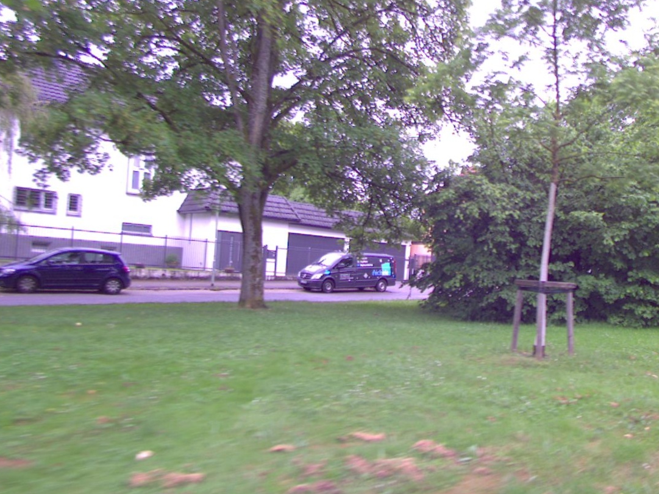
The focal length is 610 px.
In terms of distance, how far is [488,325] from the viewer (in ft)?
42.0

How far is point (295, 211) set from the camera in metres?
35.7

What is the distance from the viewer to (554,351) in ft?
26.5

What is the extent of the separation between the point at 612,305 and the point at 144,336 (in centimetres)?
1073

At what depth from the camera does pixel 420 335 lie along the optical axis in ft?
32.4

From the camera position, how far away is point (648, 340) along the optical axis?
10200 mm

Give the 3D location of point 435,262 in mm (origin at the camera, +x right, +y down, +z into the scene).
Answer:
(3198, 442, 17921)

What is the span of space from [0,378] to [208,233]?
27096mm

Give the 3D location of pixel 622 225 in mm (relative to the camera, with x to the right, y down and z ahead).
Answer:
(6697, -480, 13039)

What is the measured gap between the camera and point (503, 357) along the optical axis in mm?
7626

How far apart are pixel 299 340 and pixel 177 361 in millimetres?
2083

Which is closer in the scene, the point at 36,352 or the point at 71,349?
the point at 36,352

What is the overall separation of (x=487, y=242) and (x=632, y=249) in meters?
4.07

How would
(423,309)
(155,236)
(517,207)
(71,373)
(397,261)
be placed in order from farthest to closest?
(397,261), (155,236), (423,309), (517,207), (71,373)

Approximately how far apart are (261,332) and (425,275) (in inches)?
336

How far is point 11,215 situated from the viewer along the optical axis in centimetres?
3128

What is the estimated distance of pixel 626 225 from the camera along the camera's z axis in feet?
42.0

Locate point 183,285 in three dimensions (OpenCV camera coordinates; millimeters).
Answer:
(-6034, 1568, 26869)

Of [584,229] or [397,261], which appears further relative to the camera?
[397,261]

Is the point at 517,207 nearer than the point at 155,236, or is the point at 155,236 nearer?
the point at 517,207

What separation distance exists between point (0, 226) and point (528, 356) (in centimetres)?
2951

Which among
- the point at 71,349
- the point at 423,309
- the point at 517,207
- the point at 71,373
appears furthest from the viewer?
the point at 423,309

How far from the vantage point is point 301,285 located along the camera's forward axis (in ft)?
97.8
